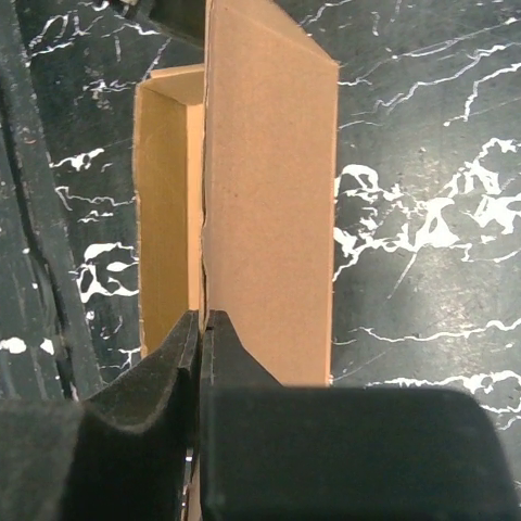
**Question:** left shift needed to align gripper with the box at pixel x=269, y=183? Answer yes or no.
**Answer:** no

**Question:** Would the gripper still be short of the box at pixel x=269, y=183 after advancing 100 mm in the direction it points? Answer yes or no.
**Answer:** no

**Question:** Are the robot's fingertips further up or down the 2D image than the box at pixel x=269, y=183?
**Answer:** down

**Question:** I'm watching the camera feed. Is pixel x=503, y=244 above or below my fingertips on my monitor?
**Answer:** above

